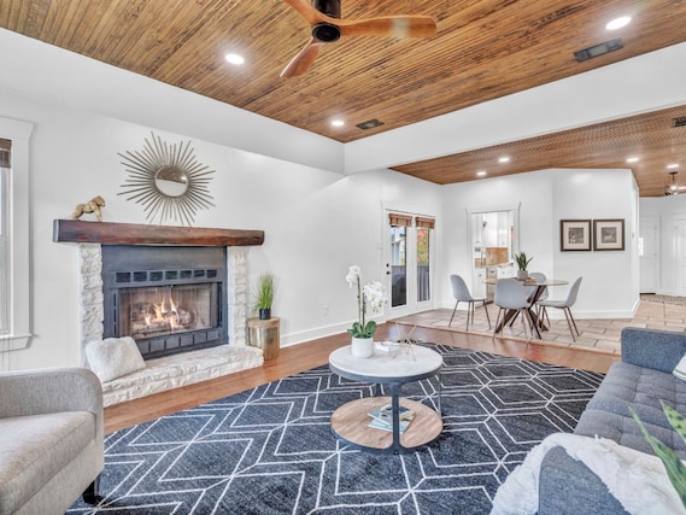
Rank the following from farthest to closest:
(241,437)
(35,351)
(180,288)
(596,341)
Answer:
1. (596,341)
2. (180,288)
3. (35,351)
4. (241,437)

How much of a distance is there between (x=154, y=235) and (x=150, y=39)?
5.24 ft

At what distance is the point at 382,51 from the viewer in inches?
115

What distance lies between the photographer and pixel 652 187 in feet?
26.7

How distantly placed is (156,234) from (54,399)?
1.97 m

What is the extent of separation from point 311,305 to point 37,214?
3020 mm

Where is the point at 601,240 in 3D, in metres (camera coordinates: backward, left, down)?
(-6.44, -4.53, -0.30)

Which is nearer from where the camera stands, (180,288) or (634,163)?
(180,288)

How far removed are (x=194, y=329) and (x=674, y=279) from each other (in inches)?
440

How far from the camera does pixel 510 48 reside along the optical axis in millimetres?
2878

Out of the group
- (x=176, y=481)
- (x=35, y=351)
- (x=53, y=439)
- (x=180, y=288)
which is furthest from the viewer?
(x=180, y=288)

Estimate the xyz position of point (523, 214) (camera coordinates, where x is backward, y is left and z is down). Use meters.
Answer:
(-6.72, -3.29, -0.79)

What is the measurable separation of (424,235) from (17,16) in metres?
6.22

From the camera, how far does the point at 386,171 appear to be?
631cm

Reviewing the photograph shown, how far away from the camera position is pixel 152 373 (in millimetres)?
3278

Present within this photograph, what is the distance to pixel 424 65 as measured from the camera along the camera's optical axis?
3.16 metres

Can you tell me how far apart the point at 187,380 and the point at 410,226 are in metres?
4.67

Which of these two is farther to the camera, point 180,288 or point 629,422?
point 180,288

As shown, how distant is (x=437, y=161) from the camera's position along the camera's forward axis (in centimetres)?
580

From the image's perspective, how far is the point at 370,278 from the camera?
596 cm

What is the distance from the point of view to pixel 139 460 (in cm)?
221

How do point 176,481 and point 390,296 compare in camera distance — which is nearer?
point 176,481

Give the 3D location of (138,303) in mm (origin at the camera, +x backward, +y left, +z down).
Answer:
(-3657, 1960, 438)
